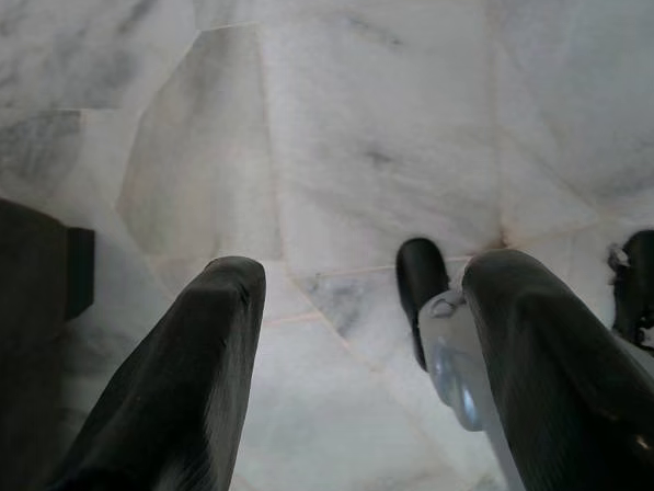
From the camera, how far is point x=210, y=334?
66 millimeters
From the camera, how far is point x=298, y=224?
637 millimeters
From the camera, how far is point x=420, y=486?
652 millimeters
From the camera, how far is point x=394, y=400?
642 millimeters
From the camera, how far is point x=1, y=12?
661 millimeters
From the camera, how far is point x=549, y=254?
605 millimeters
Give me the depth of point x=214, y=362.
62 millimeters
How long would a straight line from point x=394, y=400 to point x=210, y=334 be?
625 millimeters
